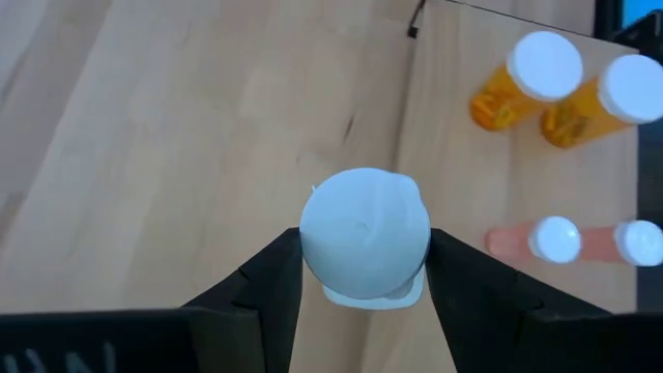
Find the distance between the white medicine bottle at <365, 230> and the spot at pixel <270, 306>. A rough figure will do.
4 cm
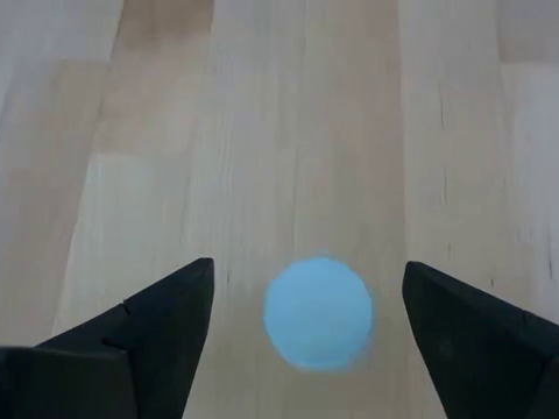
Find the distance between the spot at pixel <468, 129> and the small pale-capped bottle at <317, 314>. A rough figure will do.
13 cm
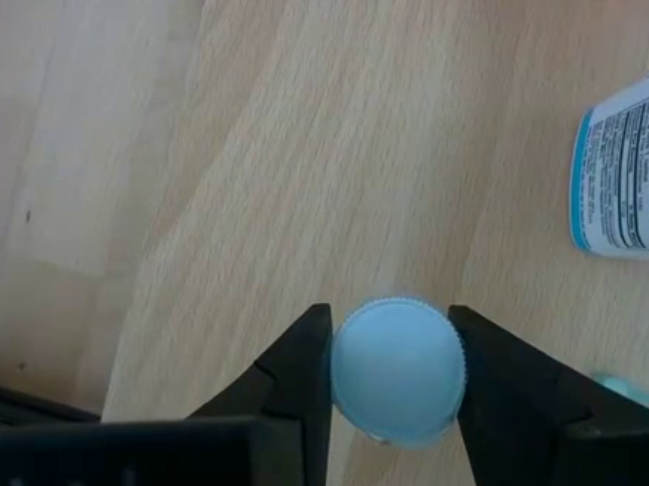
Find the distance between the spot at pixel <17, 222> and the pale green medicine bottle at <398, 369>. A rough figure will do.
20 cm
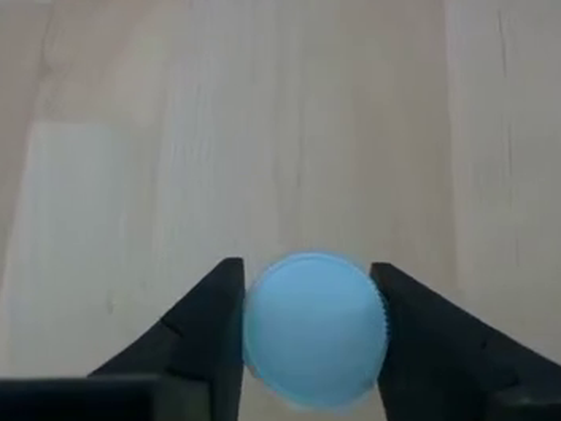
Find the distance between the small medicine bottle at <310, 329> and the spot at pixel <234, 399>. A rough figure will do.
2 cm
